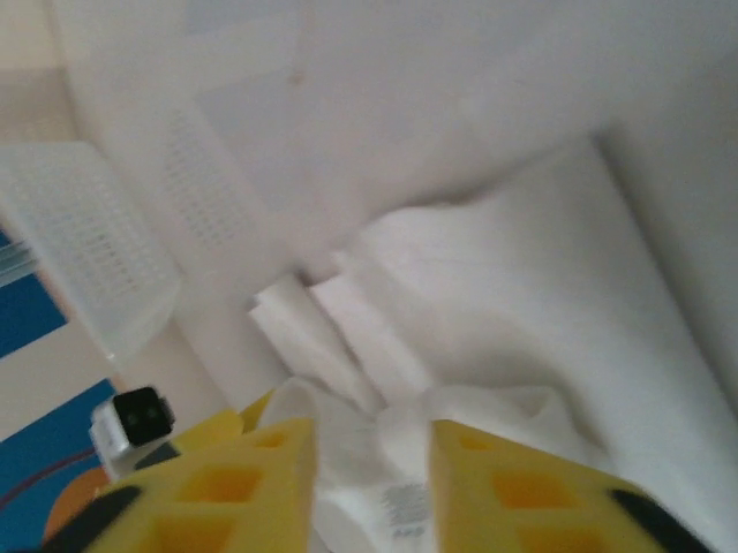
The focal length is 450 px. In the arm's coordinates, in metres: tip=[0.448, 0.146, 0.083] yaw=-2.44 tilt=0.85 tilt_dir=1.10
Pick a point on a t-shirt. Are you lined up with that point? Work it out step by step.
T-shirt: at (520, 287)
Where the gripper would land, going straight down: (548, 280)
Gap right in the image ≈ -0.007 m
Gap up in the image ≈ -0.008 m
Image right, in the arm's axes = (cos(yaw), sin(yaw)) = (cos(-2.44), sin(-2.44)) = (-0.764, -0.645)
Image up, in the arm's axes = (-sin(yaw), cos(yaw)) = (0.645, -0.764)
Move = gap right × image right + gap up × image up = -0.007 × (-0.764, -0.645) + (-0.008) × (0.645, -0.764) = (0.000, 0.011) m
Goal = tip + move = (0.448, 0.146) + (0.000, 0.011) = (0.448, 0.157) m
Length of the move = √(0.000² + 0.011²) = 0.011 m
Lined up (within 0.02 m)? 0.011 < 0.02, so yes
